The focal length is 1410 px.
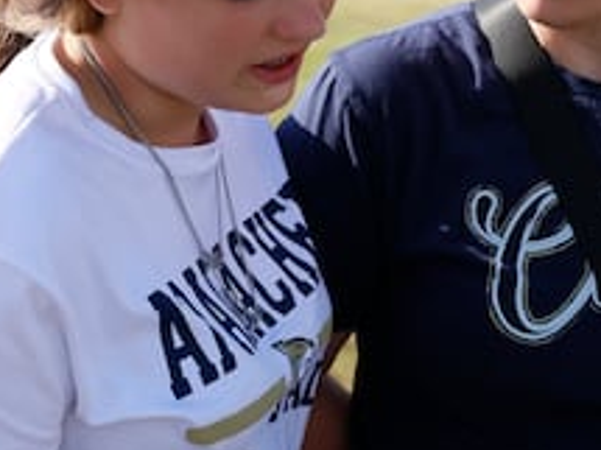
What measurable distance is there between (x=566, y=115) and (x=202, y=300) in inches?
21.6

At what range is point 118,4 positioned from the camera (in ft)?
5.16

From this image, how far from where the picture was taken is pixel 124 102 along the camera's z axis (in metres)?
1.62

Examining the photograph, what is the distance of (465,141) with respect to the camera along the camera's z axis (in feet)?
6.09

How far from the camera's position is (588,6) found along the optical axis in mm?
1885

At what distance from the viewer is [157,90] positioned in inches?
64.5

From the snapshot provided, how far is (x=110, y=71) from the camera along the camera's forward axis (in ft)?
5.31

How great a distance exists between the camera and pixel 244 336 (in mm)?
1673

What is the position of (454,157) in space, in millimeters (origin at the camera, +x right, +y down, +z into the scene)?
(203, -88, 1851)

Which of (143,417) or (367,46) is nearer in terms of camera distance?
(143,417)

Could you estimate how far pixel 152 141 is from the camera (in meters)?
1.65

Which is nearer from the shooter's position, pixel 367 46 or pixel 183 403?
pixel 183 403

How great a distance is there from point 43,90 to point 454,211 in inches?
22.5

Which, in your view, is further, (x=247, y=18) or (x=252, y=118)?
(x=252, y=118)

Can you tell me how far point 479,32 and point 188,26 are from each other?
1.76 feet

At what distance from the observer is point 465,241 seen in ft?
5.97

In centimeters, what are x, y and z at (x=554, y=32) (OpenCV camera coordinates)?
(35, -27, 191)

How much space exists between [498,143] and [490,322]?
0.78 feet

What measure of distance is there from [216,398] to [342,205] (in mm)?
409

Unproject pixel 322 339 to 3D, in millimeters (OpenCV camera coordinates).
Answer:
(31, 151, 1884)

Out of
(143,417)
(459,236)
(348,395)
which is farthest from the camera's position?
(348,395)

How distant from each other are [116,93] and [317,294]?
395 millimetres

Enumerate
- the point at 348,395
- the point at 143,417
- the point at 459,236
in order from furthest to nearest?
the point at 348,395 > the point at 459,236 > the point at 143,417
